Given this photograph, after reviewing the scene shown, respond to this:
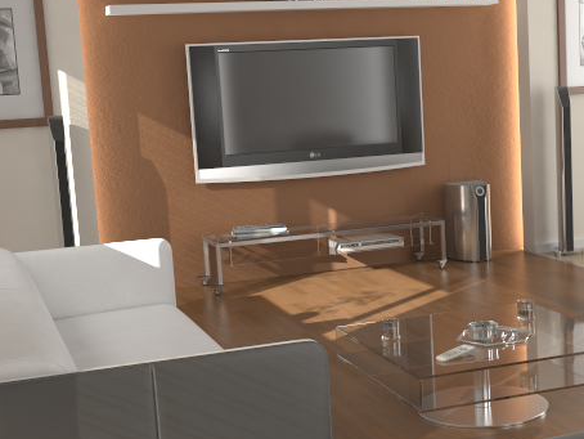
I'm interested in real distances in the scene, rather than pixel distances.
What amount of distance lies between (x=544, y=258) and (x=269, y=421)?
510 cm

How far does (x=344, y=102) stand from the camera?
7.65 meters

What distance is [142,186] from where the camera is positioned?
742 centimetres

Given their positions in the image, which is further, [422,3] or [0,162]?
[422,3]

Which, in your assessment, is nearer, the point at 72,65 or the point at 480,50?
the point at 72,65

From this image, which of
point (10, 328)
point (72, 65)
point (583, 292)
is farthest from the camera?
point (72, 65)

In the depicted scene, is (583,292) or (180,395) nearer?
(180,395)

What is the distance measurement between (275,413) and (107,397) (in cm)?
44

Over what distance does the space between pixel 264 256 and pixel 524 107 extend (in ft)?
7.05

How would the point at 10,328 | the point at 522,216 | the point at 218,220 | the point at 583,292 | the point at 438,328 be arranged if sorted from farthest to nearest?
the point at 522,216 → the point at 218,220 → the point at 583,292 → the point at 438,328 → the point at 10,328

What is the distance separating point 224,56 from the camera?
291 inches

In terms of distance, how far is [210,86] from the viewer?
24.2ft

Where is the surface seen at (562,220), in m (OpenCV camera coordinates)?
(1.88, 0.01, 7.81)

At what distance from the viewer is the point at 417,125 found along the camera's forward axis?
7.81 meters

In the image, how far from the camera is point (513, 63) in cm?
807

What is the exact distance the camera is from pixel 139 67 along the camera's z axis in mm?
7339

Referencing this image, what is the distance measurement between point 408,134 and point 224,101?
50.9 inches

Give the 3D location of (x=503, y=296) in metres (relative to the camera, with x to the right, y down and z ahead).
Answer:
(1.24, 0.45, 6.58)

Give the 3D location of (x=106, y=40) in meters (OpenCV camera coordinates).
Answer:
(-1.14, -1.11, 7.26)

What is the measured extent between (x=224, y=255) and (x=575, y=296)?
2392 mm

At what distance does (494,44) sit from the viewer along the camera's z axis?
8.01 metres

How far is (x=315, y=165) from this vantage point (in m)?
7.65

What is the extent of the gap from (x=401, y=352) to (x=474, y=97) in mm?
4082
